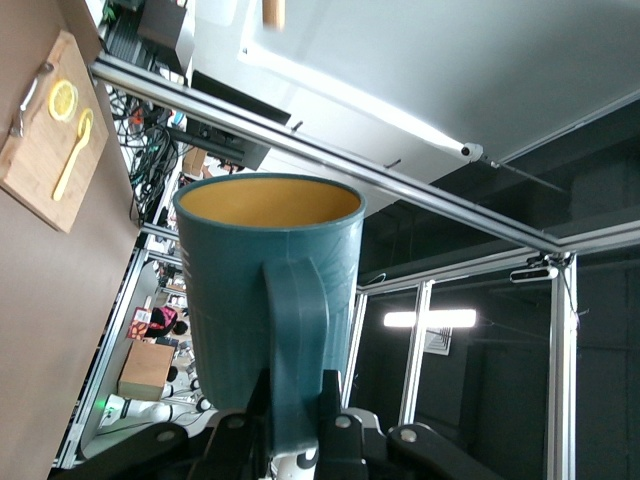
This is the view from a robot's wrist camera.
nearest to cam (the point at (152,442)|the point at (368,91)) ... The point at (152,442).
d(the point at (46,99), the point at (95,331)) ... 1.12 metres.
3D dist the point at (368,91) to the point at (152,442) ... 3.44 metres.
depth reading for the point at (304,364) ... 0.12 metres.
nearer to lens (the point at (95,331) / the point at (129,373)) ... The point at (95,331).
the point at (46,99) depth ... 0.54 metres.
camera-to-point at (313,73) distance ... 3.15 metres.
